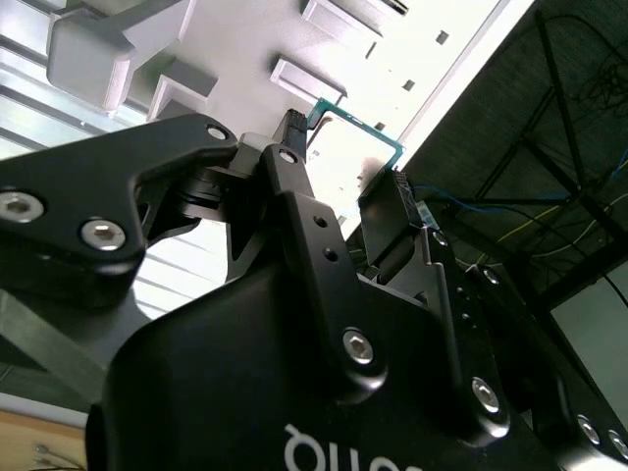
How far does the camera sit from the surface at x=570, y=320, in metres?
About 1.187 m from the camera.
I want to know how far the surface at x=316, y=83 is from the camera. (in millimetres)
About 289 mm.
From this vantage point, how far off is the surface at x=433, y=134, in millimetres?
Roughly 1199 mm from the viewpoint.
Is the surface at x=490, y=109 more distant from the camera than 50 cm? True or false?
true
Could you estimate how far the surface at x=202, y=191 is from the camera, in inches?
About 4.2 in.
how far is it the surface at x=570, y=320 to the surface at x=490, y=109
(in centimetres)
About 69.2 cm.
